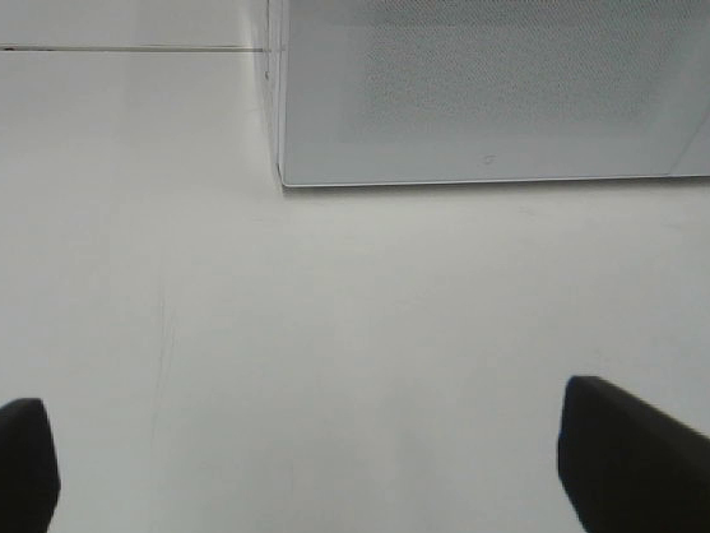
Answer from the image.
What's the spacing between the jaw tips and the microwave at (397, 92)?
Roughly 395 millimeters
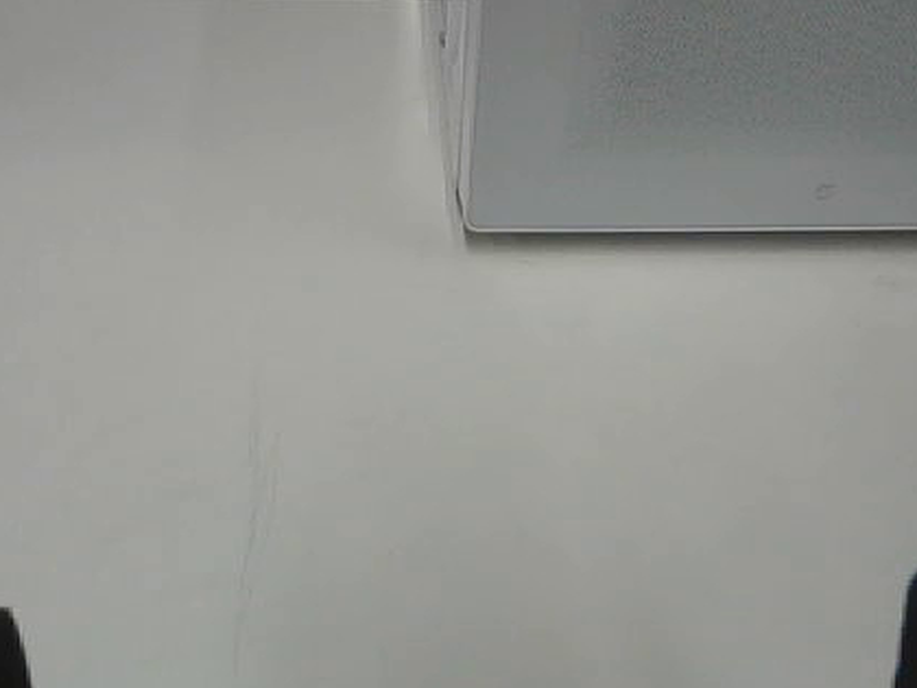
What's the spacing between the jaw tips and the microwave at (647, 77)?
Roughly 404 millimeters
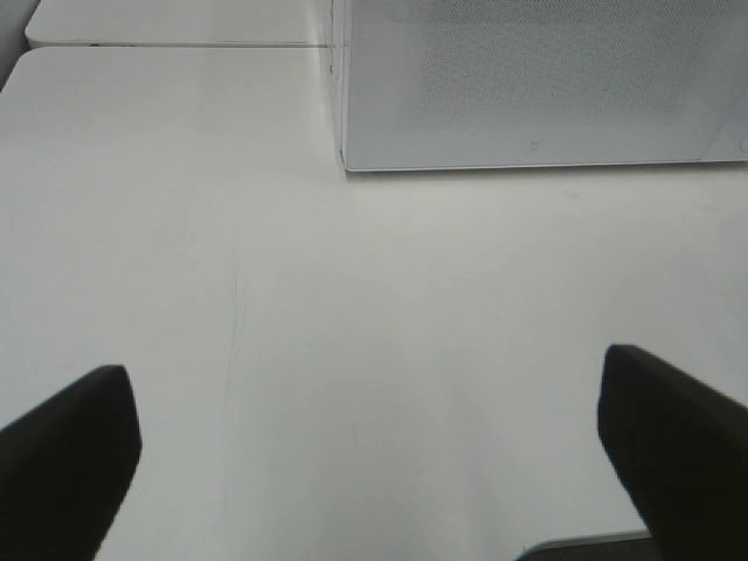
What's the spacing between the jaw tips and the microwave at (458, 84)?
Roughly 397 millimeters
